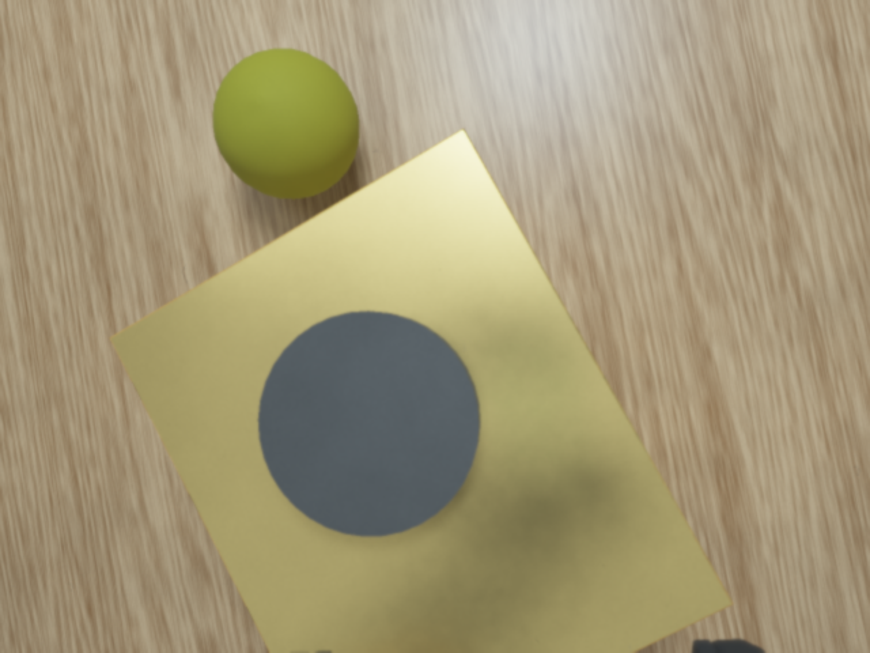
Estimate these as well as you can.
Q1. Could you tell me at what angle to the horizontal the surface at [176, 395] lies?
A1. About 0 deg.

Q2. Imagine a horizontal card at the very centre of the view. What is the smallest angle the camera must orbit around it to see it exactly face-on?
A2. About 7 deg.

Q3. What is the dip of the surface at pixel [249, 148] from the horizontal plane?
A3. About 37 deg.

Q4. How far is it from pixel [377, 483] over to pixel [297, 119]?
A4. About 10 cm.

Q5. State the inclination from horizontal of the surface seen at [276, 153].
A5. About 37 deg.

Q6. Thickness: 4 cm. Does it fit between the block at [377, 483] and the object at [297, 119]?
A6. No.

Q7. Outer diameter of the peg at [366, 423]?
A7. About 5 cm.

